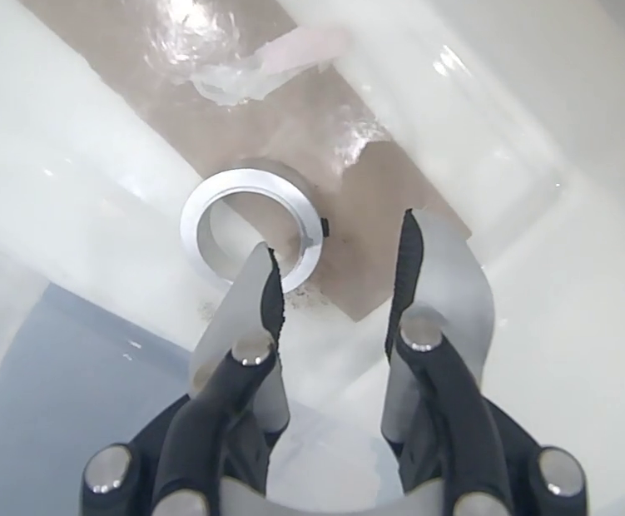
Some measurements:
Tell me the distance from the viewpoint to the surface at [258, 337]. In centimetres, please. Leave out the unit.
9.0
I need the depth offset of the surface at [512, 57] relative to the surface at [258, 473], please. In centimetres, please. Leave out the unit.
4.2
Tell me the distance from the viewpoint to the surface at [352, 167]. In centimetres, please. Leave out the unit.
14.0
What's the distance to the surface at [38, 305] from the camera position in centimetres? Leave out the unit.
17.0
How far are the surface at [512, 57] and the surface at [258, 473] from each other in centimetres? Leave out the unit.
13.9
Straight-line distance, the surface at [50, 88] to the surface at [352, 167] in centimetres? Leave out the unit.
10.5
